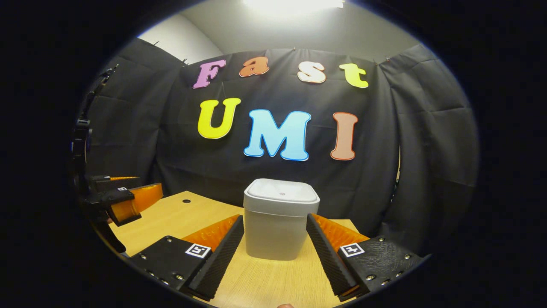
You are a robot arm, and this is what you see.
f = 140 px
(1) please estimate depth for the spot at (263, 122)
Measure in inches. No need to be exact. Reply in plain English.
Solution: Looking through the camera, the spot at (263, 122) is about 28 inches away.
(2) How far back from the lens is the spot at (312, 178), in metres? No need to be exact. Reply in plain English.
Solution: In this image, the depth of the spot at (312, 178) is roughly 0.70 metres.
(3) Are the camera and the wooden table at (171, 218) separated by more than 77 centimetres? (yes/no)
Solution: No
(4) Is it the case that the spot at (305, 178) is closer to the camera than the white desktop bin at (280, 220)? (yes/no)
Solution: No
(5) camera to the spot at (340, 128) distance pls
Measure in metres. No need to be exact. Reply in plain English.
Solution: In this image, the depth of the spot at (340, 128) is roughly 0.66 metres.
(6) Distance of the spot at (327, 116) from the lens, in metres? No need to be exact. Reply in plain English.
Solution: In this image, the depth of the spot at (327, 116) is roughly 0.67 metres.
